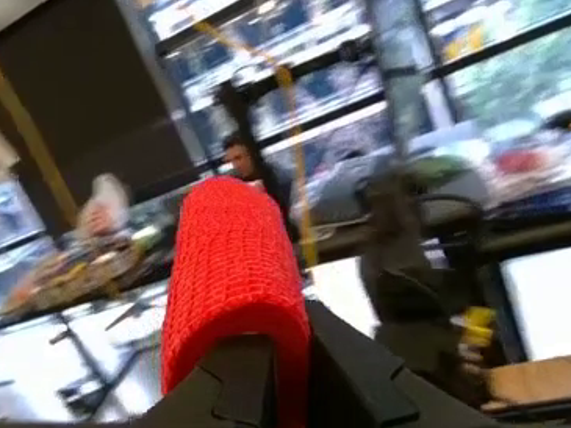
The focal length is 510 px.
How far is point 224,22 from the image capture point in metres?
3.472

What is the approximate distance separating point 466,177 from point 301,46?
2543 mm

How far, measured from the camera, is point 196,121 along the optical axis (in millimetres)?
3668

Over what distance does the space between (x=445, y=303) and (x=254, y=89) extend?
33.41 inches

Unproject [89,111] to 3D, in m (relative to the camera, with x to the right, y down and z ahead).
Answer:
(-1.412, -0.738, 3.553)

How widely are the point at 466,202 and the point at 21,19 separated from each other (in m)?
3.537

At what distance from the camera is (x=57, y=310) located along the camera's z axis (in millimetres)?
2442

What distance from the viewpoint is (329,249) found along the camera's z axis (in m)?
1.164

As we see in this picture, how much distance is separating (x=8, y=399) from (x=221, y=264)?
4.346 meters

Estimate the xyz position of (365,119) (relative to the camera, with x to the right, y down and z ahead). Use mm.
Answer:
(467, -564, 3138)

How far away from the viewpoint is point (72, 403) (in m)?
3.150

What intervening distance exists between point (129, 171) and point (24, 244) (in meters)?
1.448

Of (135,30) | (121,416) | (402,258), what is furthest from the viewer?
(135,30)

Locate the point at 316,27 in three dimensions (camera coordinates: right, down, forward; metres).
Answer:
(0.193, -1.224, 3.424)

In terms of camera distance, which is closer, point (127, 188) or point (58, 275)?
point (58, 275)

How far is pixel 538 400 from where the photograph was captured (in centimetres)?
78.1

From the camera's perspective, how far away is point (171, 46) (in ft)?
11.590

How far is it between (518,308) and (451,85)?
2.688 meters

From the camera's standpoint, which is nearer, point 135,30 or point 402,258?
point 402,258

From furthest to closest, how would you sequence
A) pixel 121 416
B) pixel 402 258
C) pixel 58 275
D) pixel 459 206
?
pixel 121 416, pixel 58 275, pixel 459 206, pixel 402 258

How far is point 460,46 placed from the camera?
336.1 cm

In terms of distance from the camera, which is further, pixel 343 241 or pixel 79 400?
pixel 79 400

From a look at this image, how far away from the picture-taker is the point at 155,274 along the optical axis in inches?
89.85
